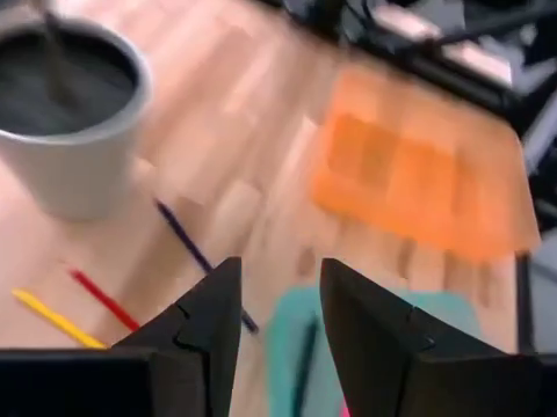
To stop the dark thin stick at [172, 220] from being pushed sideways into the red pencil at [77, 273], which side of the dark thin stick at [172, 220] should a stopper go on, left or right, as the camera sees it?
left
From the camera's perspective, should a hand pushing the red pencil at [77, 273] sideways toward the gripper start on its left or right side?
left
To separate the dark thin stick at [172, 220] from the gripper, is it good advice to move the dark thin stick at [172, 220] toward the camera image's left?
yes
